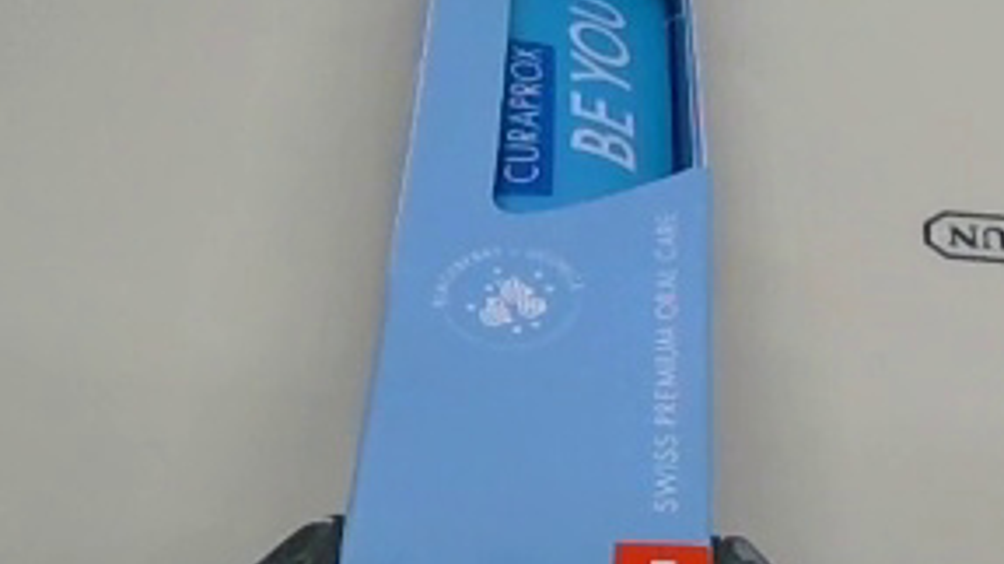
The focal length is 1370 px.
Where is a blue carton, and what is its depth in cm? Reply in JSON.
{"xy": [529, 516], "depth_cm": 13.4}
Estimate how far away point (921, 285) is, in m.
0.202
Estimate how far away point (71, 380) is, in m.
0.185
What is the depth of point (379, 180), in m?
0.211
